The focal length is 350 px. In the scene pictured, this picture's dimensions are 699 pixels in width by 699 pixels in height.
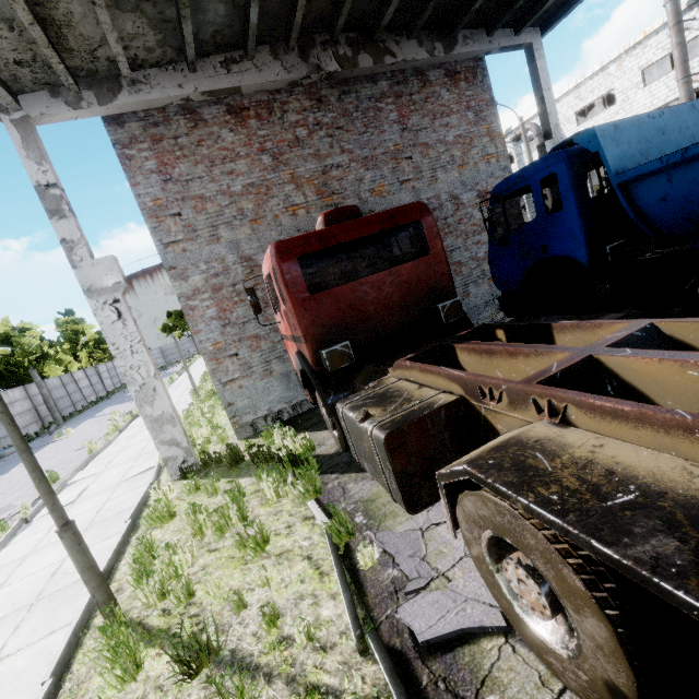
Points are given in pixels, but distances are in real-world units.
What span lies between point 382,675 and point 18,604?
5.74 meters

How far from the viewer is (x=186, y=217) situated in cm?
816

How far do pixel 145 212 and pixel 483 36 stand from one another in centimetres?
1008

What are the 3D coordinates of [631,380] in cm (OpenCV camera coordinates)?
(193, 21, 238)

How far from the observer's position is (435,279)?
19.6 feet

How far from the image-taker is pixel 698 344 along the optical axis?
256 centimetres

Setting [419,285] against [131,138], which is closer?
[419,285]

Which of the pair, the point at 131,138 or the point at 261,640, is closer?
the point at 261,640

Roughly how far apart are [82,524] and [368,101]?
12040 mm

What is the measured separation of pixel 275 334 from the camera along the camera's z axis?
29.5ft

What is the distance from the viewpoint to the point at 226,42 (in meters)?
7.34

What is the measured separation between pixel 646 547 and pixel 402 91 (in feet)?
38.0

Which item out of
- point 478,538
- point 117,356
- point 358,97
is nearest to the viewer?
point 478,538

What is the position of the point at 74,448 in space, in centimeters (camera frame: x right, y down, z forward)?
(-1214, 437, 1545)

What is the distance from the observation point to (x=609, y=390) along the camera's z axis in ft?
7.97

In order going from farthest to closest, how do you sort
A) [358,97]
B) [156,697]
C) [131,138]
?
[358,97], [131,138], [156,697]

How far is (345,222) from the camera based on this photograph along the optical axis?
5.54 m

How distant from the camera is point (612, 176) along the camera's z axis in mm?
5219

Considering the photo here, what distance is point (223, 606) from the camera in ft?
12.1

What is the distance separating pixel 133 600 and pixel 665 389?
5.79 metres

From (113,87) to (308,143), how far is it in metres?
4.17

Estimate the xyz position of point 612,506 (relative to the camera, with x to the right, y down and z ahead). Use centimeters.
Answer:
(115, 68, 152)

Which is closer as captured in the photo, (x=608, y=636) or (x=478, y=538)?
(x=608, y=636)
